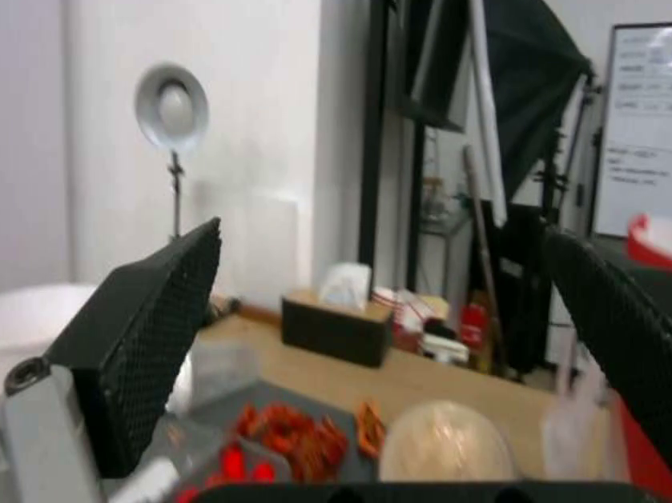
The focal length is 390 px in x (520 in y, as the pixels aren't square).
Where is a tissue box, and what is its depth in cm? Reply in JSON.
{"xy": [355, 336], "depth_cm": 80.4}
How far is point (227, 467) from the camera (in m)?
0.499
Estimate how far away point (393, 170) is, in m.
1.242
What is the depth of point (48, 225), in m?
1.222
